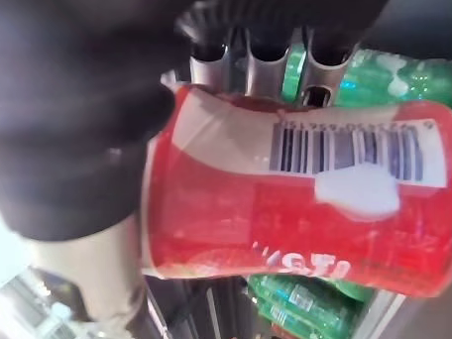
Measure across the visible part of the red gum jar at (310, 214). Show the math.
Actual size: about 5.1 cm
Edge pixels: (306, 273), (318, 109)
Size in the image = sqrt((318 - 306)^2 + (273 - 109)^2) = 164 px
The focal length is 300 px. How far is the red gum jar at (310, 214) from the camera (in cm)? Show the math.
Depth = focal length * actual size / size in the image = 300 * 5.1 / 164 = 9.3 cm
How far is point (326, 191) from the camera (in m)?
0.08
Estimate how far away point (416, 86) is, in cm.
24.1
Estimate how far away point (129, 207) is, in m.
0.07
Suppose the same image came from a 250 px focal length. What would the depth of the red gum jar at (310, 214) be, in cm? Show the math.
Depth = focal length * actual size / size in the image = 250 * 5.1 / 164 = 7.8 cm
